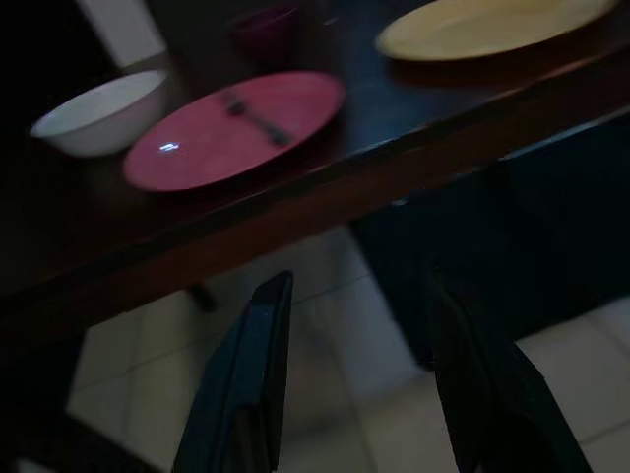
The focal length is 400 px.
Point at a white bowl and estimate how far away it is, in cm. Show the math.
Pixel: (99, 122)
Edge pixels: (50, 143), (165, 94)
Span in the image = sqrt((165 - 50)**2 + (143 - 94)**2) = 125 px
Real span ~ 13.9 cm
Depth = focal length * real span / span in the image = 400 * 13.9 / 125 = 44.5 cm
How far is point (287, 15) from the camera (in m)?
0.45
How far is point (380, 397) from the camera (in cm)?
80.8
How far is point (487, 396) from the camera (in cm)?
6.8
